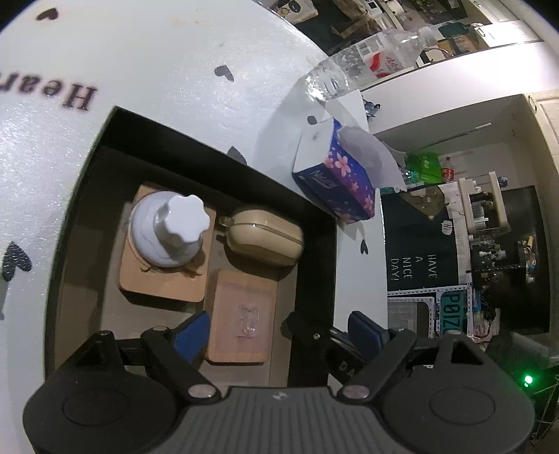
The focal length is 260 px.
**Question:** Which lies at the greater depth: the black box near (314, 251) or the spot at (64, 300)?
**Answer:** That's the black box near (314, 251).

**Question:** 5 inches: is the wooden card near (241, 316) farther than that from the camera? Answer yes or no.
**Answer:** Yes

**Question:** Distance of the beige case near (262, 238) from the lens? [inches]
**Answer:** About 7.7 inches.

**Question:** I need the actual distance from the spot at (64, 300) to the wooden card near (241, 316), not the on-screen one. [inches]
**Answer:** About 5.2 inches, straight-line.

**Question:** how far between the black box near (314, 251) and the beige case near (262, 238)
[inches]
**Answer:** Roughly 2.1 inches in a straight line.

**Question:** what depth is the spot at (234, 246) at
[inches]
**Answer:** About 7.8 inches.

